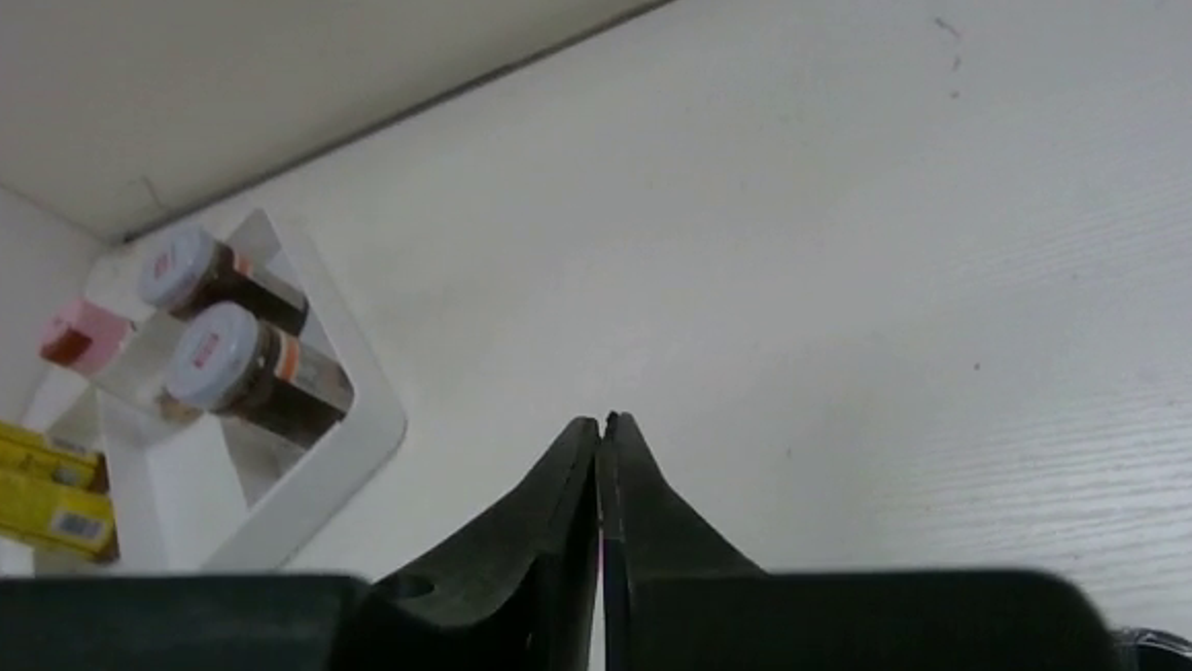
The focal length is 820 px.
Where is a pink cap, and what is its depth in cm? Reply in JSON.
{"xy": [85, 332], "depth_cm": 52.7}
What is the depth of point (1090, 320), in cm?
32.3
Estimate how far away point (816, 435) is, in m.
0.357
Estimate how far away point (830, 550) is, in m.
0.329
